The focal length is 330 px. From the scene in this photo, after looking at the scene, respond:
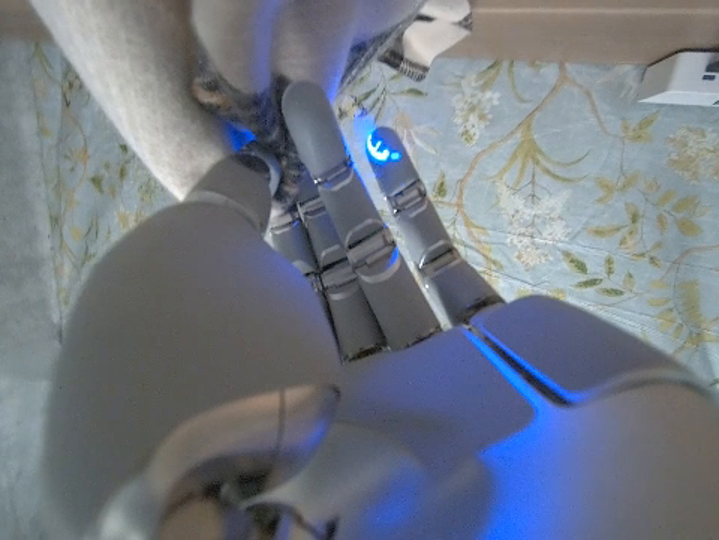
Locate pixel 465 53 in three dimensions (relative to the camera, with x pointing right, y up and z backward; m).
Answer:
(0.167, 0.319, -0.558)

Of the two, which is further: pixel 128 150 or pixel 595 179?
pixel 128 150

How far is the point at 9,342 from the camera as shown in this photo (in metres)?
0.840

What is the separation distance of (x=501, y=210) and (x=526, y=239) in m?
0.064

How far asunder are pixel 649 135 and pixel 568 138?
109mm

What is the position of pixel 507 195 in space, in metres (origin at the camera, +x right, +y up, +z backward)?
(0.254, 0.118, -0.606)

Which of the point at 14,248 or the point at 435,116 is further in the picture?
the point at 14,248

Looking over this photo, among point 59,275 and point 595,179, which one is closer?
point 595,179

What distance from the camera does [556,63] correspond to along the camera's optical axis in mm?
556

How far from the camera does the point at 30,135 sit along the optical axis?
0.808m

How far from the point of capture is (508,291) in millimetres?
639

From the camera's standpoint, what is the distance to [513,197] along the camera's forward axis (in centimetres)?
60.5

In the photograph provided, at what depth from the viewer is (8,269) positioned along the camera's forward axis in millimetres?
813

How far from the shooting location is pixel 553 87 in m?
0.562

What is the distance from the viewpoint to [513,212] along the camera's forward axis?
0.610 metres

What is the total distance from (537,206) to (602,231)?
109 mm

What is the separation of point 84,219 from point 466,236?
0.949 metres

